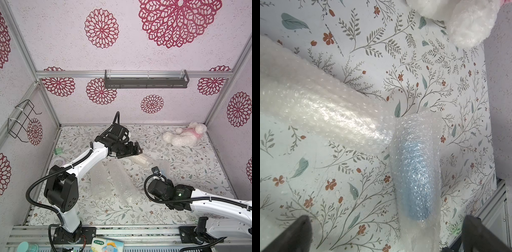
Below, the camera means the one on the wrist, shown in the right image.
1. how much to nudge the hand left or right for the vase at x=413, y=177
For the vase at x=413, y=177: 4.4 cm to the right.
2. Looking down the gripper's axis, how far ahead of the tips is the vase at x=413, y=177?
17.0 cm forward.
